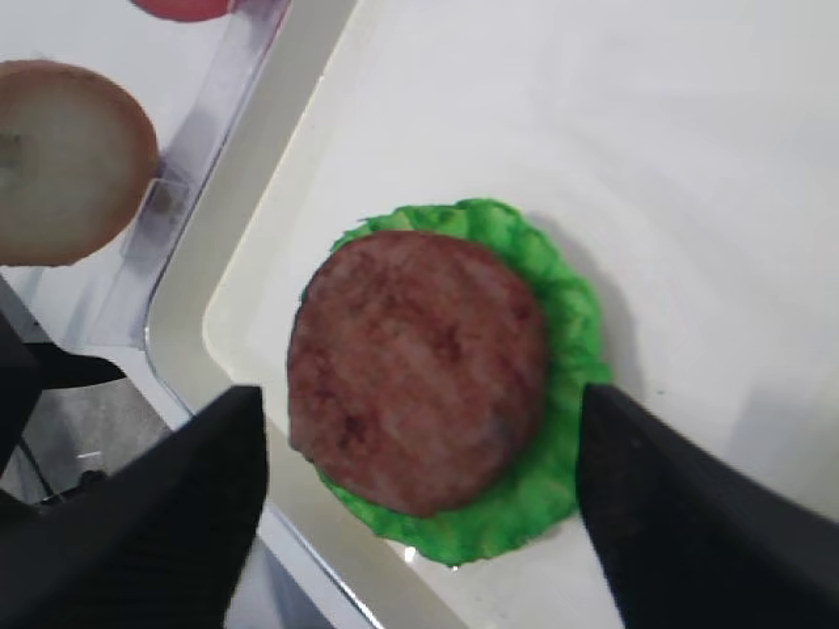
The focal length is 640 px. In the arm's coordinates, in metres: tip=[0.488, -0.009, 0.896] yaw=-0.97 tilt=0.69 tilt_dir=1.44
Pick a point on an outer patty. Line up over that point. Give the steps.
Outer patty: pixel (417, 357)
Where the gripper would land: (557, 393)
Gap right in the picture ≈ -0.036 m
Gap up in the picture ≈ 0.010 m
Picture right, in the arm's axes = (cos(yaw), sin(yaw)) = (cos(-0.97), sin(-0.97)) = (0.565, -0.825)
Picture up, in the arm's axes = (-sin(yaw), cos(yaw)) = (0.825, 0.565)
Move = gap right × picture right + gap up × picture up = -0.036 × (0.565, -0.825) + 0.010 × (0.825, 0.565) = (-0.012, 0.035) m
New position = tip + move = (0.488, -0.009) + (-0.012, 0.035) = (0.476, 0.026) m
Length of the move = √((-0.012)² + 0.035²) = 0.037 m
Already lined up (within 0.02 m)? 0.037 ≥ 0.02, so no
